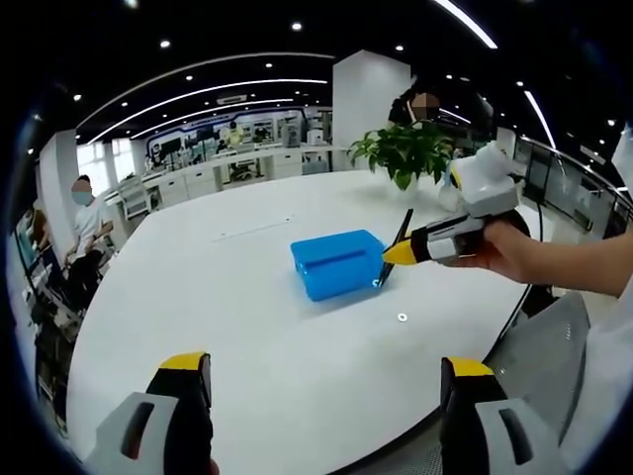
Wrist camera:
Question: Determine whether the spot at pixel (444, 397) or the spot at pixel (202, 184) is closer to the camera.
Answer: the spot at pixel (444, 397)

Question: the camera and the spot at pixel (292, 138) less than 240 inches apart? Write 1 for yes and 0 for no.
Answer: 1

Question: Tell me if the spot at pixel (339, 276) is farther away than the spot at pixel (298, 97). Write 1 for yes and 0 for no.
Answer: 0

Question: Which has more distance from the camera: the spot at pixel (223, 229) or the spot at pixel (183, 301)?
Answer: the spot at pixel (223, 229)

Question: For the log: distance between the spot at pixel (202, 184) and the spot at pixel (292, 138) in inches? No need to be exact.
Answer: 59 inches

